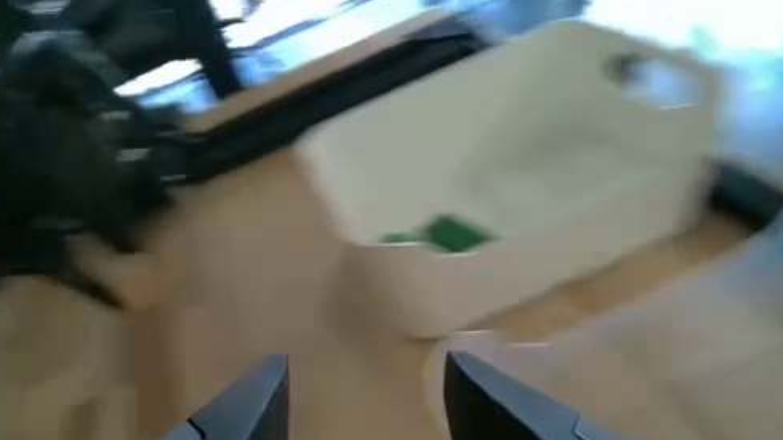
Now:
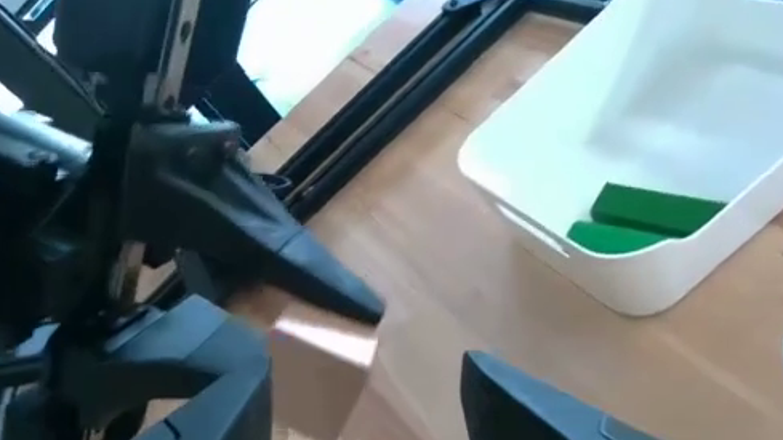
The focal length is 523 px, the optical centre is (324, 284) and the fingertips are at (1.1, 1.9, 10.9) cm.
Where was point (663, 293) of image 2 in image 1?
[421, 313]
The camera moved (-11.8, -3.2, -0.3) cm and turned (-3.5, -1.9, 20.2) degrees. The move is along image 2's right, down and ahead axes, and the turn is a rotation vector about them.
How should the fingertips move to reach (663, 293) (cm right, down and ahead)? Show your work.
Same point in image 1: (421, 313)
Lens distortion: small
With the camera's turn undone = (421, 313) rotated by (3.5, 1.9, -20.2) degrees = (437, 243)
Disparity in x = 437 − 663 = -226 px
Pixels from centre = 437 − 324 = 113 px
Depth = (focal length × move right − pixels from centre × move ahead) ÷ disparity = (523 × (-11.8) − 113 × (-0.3)) ÷ (-226) = (-6171.4 − (-33.9)) ÷ (-226) = -6137.5 ÷ (-226) = 27.2 cm
Right of the camera ≈ 17.9 cm
Down from the camera ≈ 0.5 cm
Offset = (right, down, depth) − fingertips = (17.9, 0.5, 27.2) − (1.1, 1.9, 10.9) = (16.8, -1.4, 16.3) cm
Between the fingers? no
